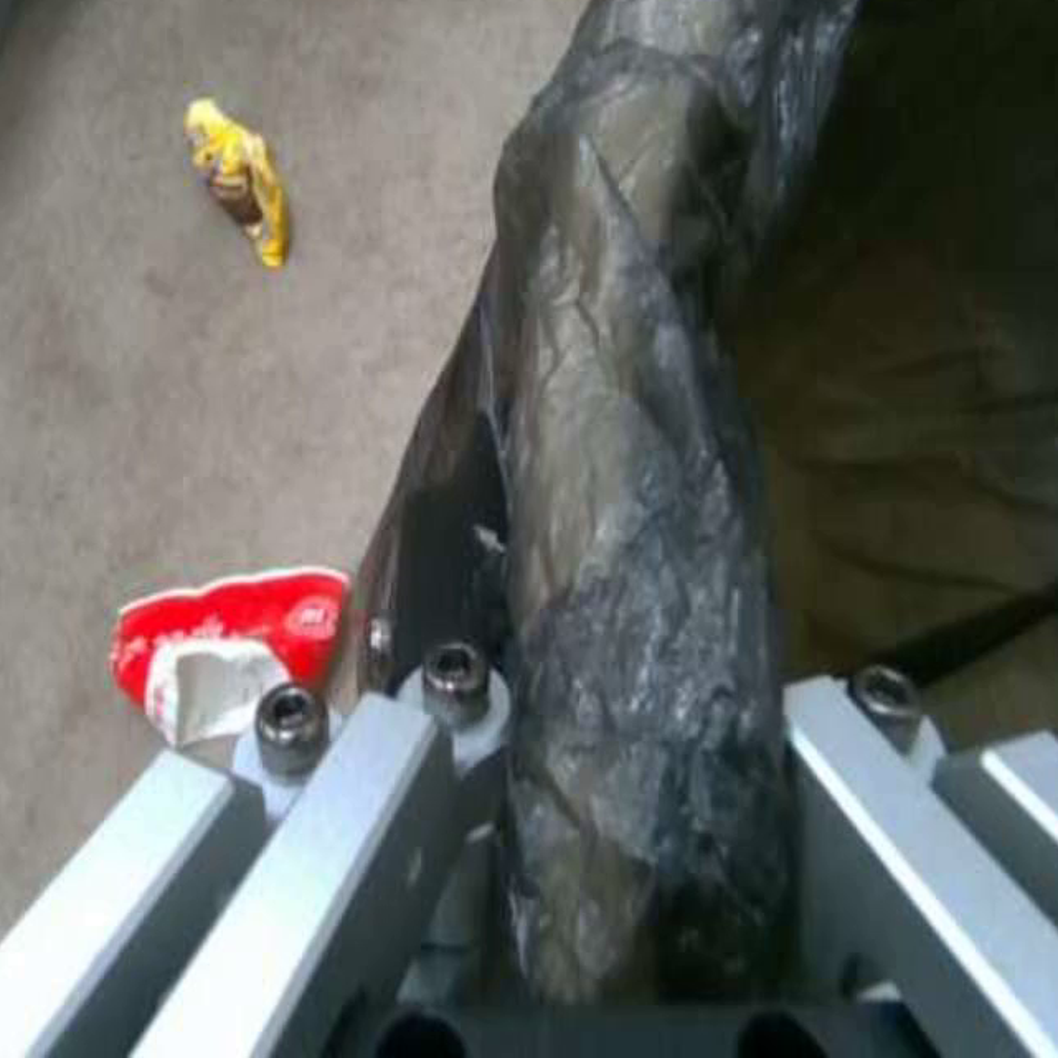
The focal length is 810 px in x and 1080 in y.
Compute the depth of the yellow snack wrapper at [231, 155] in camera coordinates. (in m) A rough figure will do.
approximately 0.76 m
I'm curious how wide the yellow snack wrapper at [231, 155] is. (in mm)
approximately 61 mm
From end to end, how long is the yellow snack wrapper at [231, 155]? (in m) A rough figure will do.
approximately 0.16 m
